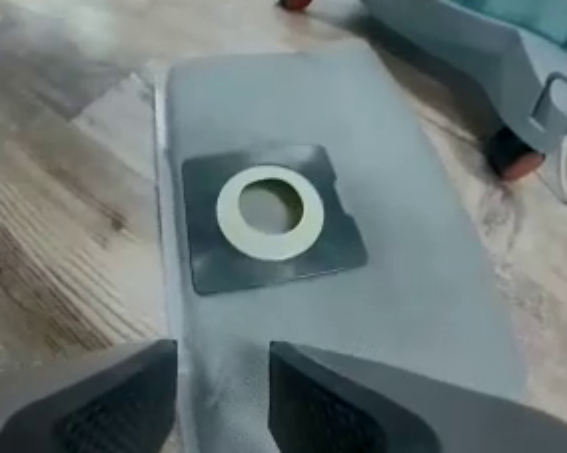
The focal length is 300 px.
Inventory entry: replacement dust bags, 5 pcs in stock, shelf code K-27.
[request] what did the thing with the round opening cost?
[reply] Can't tell the price from a photo.
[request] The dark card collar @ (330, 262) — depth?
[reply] 18.9cm
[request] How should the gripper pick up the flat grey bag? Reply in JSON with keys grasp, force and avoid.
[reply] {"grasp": "pinch a free edge of the fabric", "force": "gentle", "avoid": "bending the stiff plate or tearing the material"}
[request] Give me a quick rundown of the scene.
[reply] A grey fabric bag lies on a wood-look floor, with a dark plate and a pale ring around a hole on its upper face. Part of a grey and teal wheeled appliance shows at the top right. Two dark gripper fingers reach in from the bottom edge.
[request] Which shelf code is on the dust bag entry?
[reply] The shelf code is K-27.
